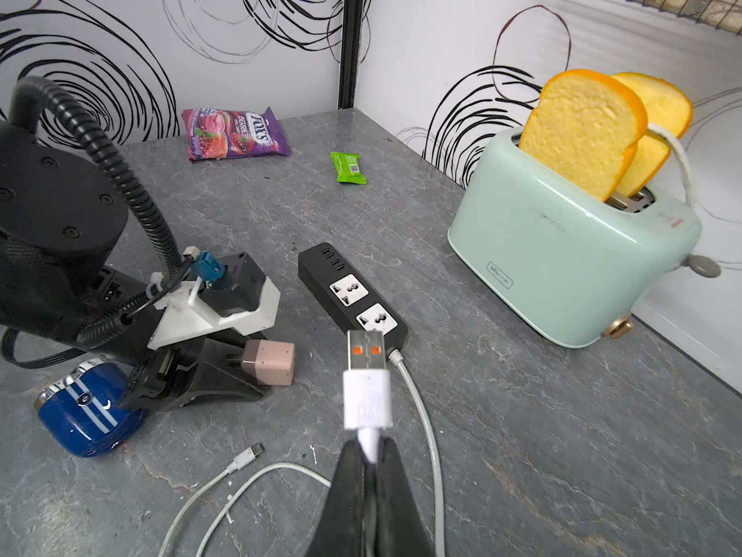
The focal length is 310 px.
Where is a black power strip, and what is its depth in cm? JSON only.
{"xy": [350, 288], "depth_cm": 36.3}
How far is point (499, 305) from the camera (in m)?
0.42
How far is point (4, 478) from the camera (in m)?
0.24
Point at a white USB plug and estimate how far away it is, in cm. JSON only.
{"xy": [366, 386], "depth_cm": 9.3}
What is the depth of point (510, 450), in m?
0.30
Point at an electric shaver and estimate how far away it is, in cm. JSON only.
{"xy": [76, 418], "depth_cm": 24.0}
